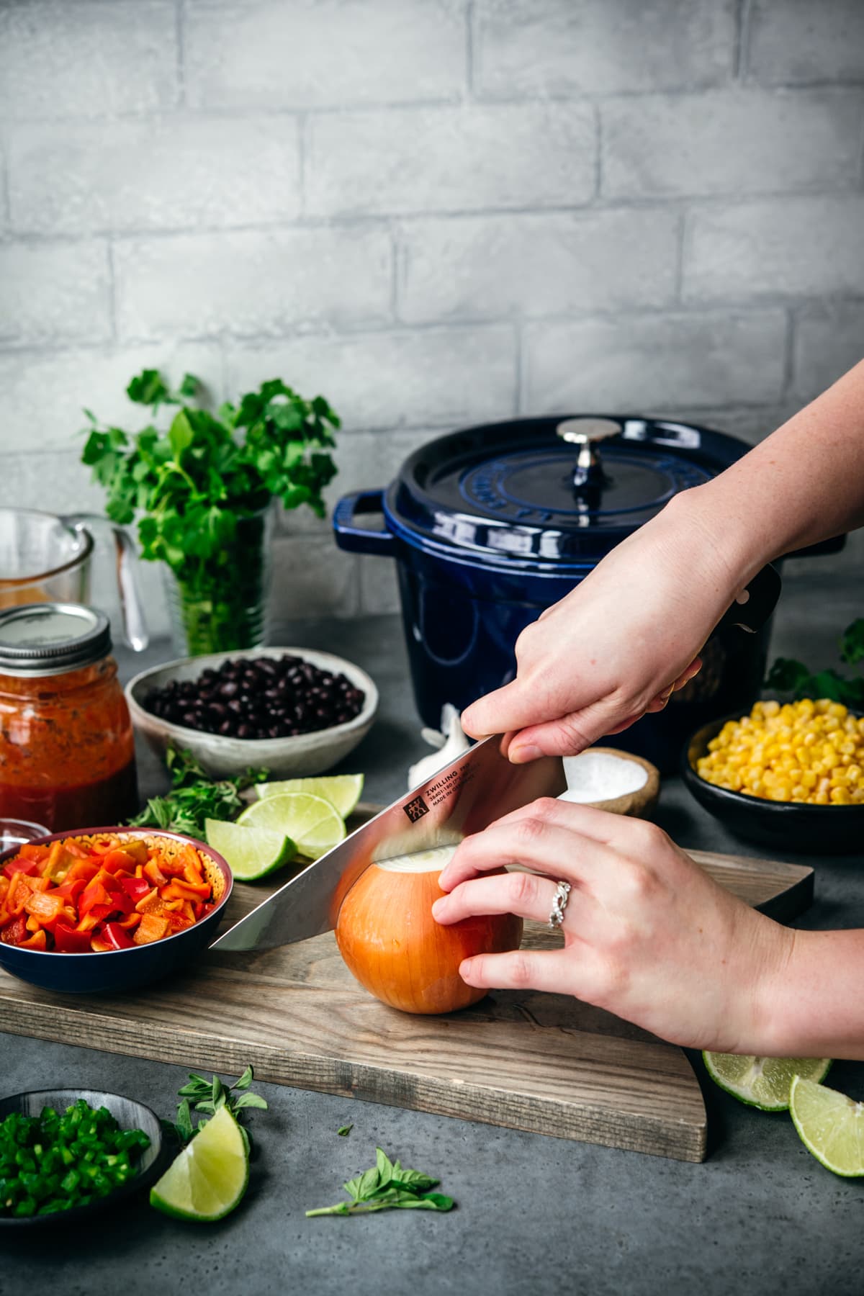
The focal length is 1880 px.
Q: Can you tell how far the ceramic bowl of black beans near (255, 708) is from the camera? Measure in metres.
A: 1.14 metres.
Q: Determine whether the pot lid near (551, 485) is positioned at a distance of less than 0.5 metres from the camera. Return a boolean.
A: False
